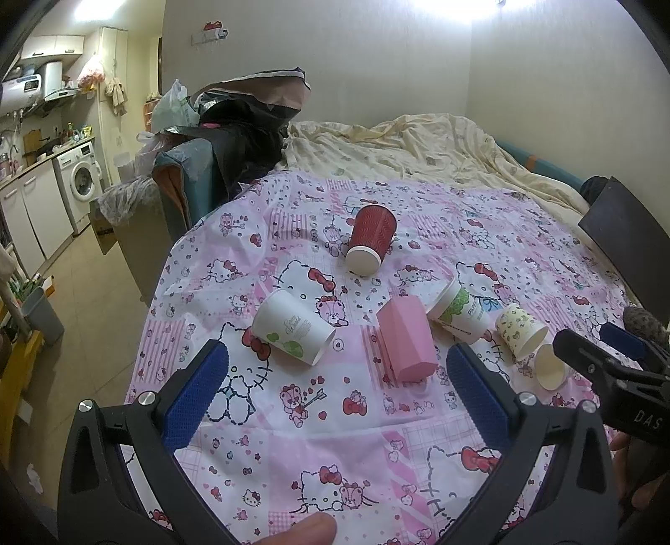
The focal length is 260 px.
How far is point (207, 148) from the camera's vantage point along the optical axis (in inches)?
19.29

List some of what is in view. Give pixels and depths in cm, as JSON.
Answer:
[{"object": "pink cup", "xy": [404, 344], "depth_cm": 28.0}, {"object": "red cup", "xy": [371, 240], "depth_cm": 43.4}, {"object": "white cup", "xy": [293, 328], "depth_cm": 27.5}, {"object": "worktop", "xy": [335, 440], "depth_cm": 22.5}]

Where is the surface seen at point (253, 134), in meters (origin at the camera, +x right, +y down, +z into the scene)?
(-0.356, -0.573, 0.958)

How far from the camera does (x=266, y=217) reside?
537 millimetres

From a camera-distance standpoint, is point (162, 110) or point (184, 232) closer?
point (184, 232)

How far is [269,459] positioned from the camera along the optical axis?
193 mm

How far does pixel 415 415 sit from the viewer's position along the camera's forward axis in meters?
0.252

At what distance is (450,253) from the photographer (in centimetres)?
51.5

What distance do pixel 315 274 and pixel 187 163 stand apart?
1.058ft

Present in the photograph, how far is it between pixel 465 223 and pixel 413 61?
4.591 feet

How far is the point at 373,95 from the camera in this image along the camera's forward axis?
135.6 centimetres

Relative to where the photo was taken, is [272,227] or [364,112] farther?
[364,112]

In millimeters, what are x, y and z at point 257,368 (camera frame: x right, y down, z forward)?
(-94, 118, 282)

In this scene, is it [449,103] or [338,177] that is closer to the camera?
[338,177]

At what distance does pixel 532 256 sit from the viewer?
51.8 centimetres

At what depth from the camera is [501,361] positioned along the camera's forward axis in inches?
12.02

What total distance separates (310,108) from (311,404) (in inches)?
62.57

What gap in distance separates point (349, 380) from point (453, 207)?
0.594 meters
